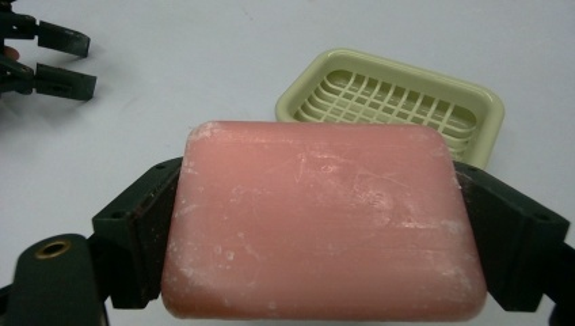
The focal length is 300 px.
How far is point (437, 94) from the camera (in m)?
0.19
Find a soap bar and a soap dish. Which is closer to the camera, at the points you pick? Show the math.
Soap bar: pixel (320, 231), depth ≈ 6.7 cm
Soap dish: pixel (355, 87), depth ≈ 21.9 cm
Depths: 6.7 < 21.9
Closer to the camera: soap bar
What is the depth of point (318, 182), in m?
0.07
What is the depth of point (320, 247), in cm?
6.5
